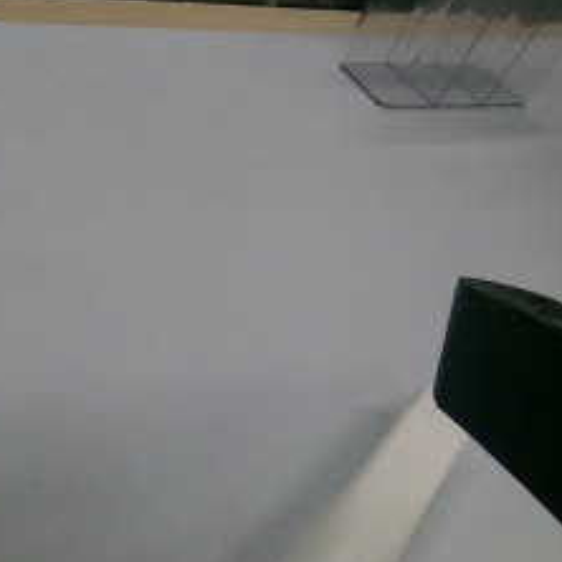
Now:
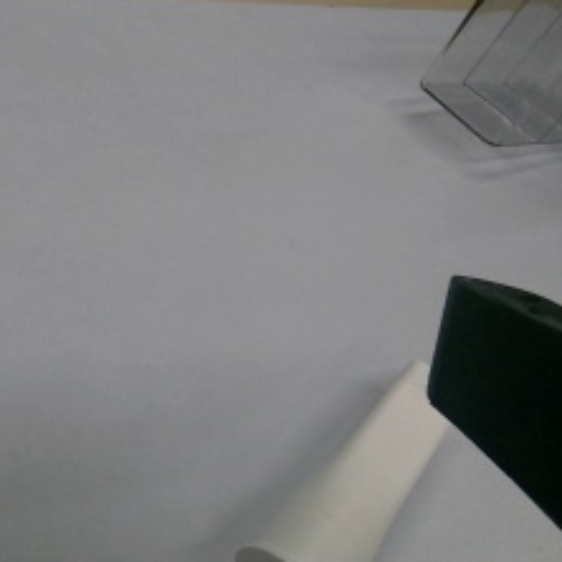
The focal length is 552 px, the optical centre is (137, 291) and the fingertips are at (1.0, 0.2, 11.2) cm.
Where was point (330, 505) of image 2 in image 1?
[344, 532]
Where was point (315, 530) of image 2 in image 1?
[330, 557]
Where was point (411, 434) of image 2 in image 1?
[422, 461]
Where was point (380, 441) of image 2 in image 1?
[392, 468]
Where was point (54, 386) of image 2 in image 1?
[70, 412]
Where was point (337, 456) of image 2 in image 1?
[350, 484]
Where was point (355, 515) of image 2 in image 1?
[369, 541]
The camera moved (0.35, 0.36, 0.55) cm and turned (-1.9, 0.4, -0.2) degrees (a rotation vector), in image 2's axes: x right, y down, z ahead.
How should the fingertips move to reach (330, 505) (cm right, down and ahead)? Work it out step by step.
Match in image 1: (344, 532)
Lens distortion: small
With the camera's turn undone = (344, 532) rotated by (1.9, -0.4, 0.2) degrees = (336, 511)
Disparity in x = 336 - 330 = 6 px, too small to triangulate
Depth by eye ≈ 14.0 cm
Right of the camera = (x - centre x) · depth / focal length = (330 - 137) · 14.0 / 552 = 4.9 cm
Down from the camera = (y - centre y) · depth / focal length = (505 - 291) · 14.0 / 552 = 5.4 cm
From the fingertips = (right, down, depth) - fingertips = (4.9, 5.4, 14.0) - (1.0, 0.2, 11.2) = (3.9, 5.2, 2.8) cm
Between the fingers? no
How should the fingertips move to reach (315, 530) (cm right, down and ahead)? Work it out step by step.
Match in image 1: (330, 557)
Lens distortion: small
With the camera's turn undone = (330, 557) rotated by (1.9, -0.4, 0.2) degrees = (322, 535)
Disparity in x = 322 - 315 = 7 px, too small to triangulate
Depth by eye ≈ 13.4 cm
Right of the camera = (x - centre x) · depth / focal length = (315 - 137) · 13.4 / 552 = 4.3 cm
Down from the camera = (y - centre y) · depth / focal length = (530 - 291) · 13.4 / 552 = 5.8 cm
From the fingertips = (right, down, depth) - fingertips = (4.3, 5.8, 13.4) - (1.0, 0.2, 11.2) = (3.3, 5.6, 2.2) cm
Between the fingers? no
